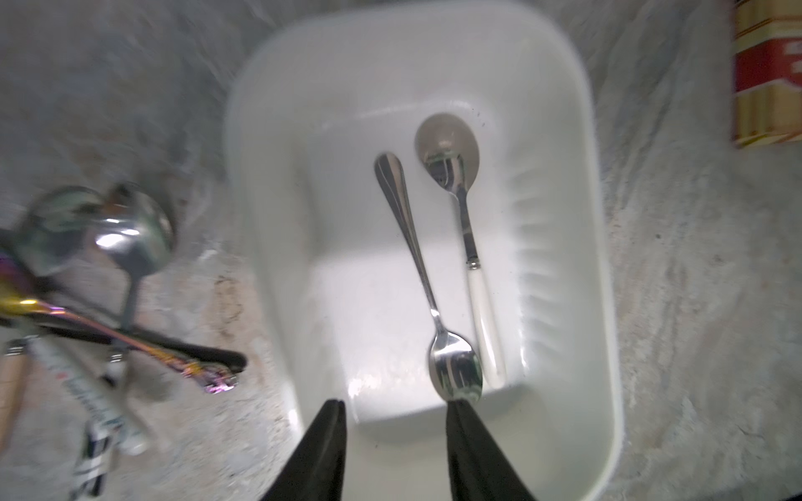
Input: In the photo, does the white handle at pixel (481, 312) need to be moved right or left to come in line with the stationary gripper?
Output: left
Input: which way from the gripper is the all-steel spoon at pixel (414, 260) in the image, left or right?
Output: right
